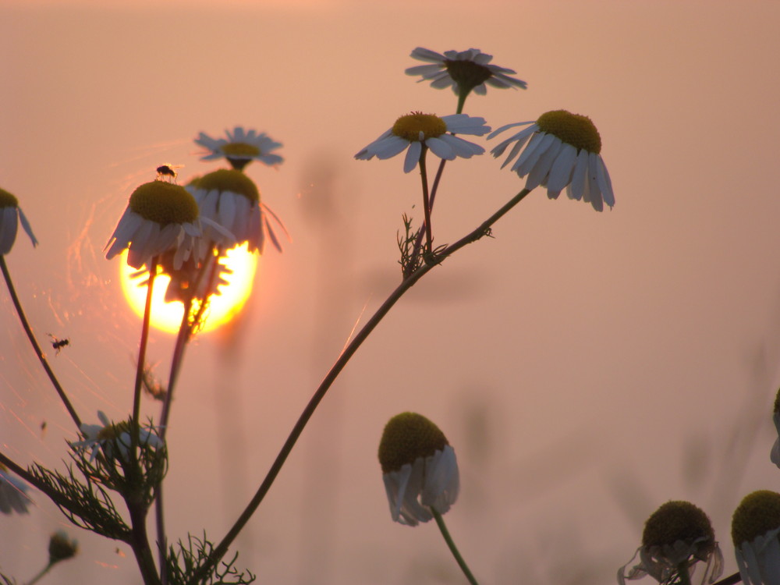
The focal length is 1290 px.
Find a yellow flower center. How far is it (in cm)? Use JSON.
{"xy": [676, 525], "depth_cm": 31.8}
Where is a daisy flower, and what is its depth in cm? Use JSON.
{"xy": [428, 138], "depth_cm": 32.0}
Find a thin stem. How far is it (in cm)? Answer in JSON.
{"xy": [141, 360], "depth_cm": 30.5}
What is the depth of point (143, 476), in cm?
32.1
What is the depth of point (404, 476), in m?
0.34
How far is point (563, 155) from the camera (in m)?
0.33
